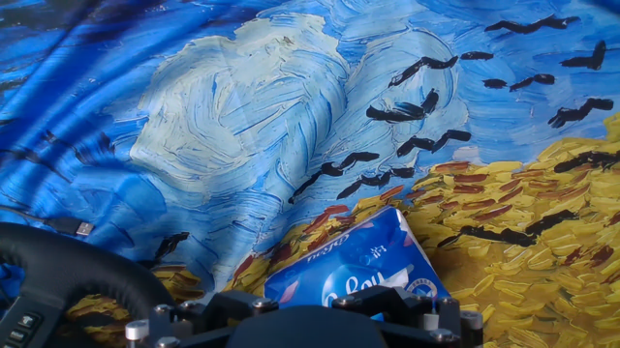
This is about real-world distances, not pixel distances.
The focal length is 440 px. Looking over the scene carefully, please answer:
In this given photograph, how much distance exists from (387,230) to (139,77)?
0.900 feet

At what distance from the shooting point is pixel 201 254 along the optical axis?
421 mm

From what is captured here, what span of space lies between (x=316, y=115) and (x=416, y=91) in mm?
100

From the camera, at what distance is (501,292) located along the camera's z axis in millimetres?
427

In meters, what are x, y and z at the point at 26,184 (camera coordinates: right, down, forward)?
(-0.272, 0.014, 0.418)

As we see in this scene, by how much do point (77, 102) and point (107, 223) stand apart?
0.118m

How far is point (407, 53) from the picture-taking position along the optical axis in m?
0.425

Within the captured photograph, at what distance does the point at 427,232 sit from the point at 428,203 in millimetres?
28

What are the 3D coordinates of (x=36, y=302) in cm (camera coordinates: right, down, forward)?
(-19.5, 9.4, 31.0)

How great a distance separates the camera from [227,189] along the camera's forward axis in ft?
1.384

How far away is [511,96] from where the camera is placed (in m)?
0.428

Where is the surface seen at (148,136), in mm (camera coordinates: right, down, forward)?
(-157, -31, 420)

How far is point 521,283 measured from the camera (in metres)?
0.428

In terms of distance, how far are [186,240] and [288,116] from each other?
15.4 cm

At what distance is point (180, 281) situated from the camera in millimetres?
422

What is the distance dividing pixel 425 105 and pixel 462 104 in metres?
0.036

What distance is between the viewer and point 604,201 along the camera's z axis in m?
0.430

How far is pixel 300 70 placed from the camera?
1.390 feet
